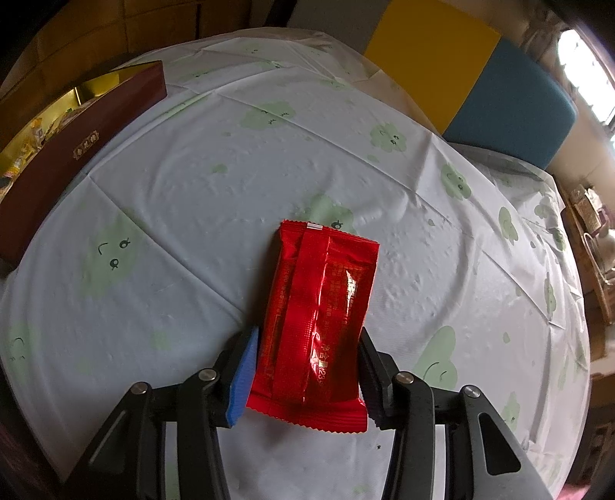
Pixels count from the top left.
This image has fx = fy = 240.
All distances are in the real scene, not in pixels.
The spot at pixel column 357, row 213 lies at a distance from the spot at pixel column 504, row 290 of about 176 millimeters.
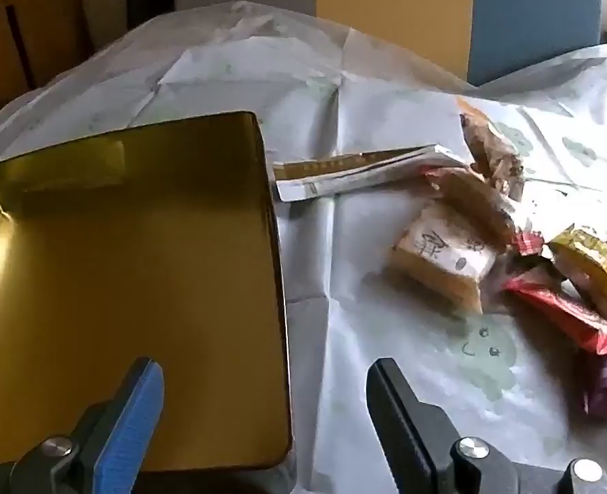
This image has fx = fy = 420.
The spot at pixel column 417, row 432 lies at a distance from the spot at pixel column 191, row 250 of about 231 millimeters.
